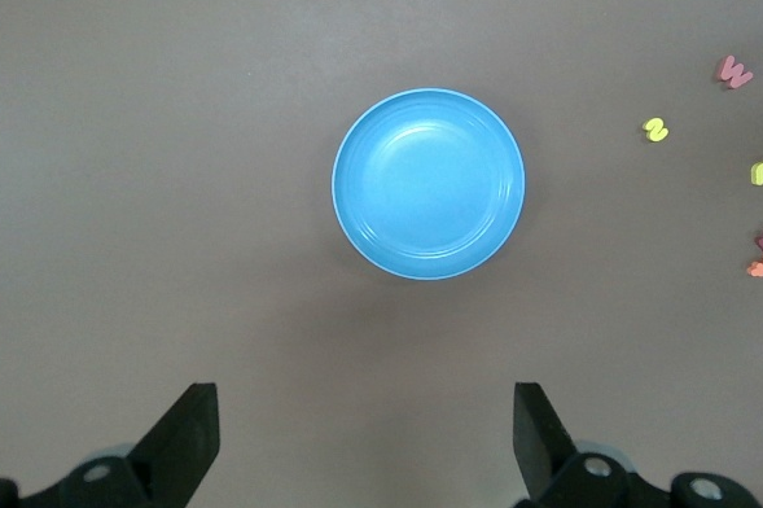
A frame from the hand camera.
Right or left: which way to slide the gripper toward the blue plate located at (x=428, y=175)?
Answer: Right
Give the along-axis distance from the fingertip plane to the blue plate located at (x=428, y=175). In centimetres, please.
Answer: ~37.2 centimeters
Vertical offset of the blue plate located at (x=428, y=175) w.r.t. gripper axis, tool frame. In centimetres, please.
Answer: Up by 6.0 centimeters
